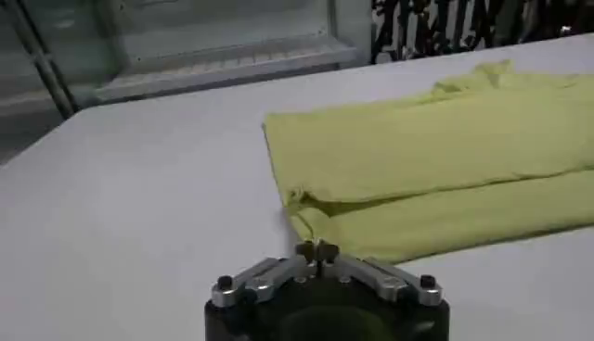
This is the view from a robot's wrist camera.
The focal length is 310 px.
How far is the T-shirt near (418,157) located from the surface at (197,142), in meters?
Approximately 0.284 meters.
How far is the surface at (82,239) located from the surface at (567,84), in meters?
Approximately 0.626 meters.
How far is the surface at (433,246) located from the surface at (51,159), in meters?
Approximately 0.495 meters.
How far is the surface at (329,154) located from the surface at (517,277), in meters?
Approximately 0.201 meters.
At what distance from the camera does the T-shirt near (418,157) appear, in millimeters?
Roughly 316 millimeters from the viewpoint.
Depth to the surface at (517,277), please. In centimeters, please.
About 19.2 centimeters from the camera.
